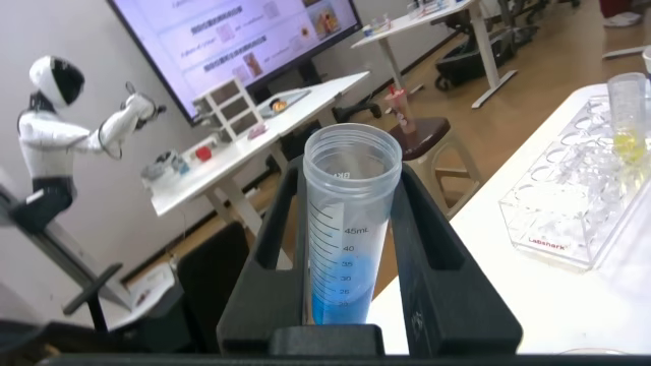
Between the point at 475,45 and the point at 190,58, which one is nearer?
the point at 190,58

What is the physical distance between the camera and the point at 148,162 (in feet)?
9.059

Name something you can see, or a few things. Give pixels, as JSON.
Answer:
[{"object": "tube", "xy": [344, 239]}]

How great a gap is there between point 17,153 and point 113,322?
1.653 metres

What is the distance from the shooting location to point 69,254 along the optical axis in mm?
1495

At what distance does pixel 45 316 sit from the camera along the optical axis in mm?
1439

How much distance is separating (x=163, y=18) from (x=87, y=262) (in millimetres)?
1760

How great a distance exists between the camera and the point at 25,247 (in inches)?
53.60

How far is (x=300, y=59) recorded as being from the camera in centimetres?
293.7

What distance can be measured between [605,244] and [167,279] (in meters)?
1.866

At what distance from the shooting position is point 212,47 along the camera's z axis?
255.3 cm

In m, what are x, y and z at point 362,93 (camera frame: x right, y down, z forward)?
(0.490, -1.019, 3.764)

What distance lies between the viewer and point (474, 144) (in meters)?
1.978

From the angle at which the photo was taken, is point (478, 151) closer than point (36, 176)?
No

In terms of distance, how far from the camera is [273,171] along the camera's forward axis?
3.309 meters

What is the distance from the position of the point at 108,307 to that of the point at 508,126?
240.8 centimetres

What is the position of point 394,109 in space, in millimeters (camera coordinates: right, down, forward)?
(308, -301, 1361)

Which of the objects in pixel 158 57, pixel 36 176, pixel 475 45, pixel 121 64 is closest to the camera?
pixel 36 176
